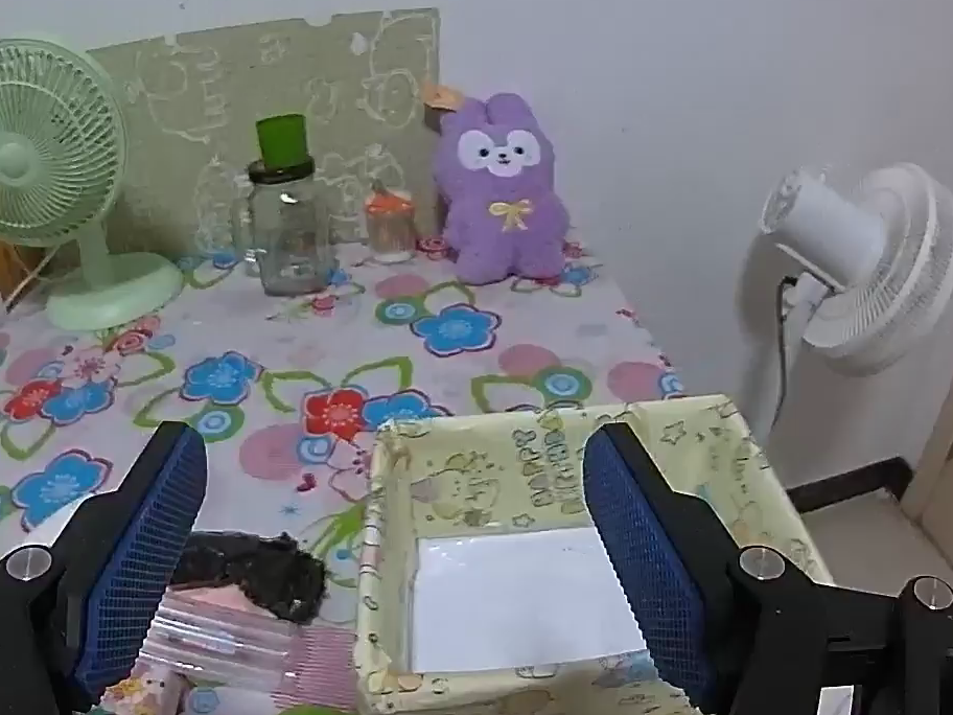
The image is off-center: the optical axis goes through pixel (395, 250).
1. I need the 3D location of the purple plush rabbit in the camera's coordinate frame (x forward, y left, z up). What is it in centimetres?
(67.5, -10.7, 10.7)
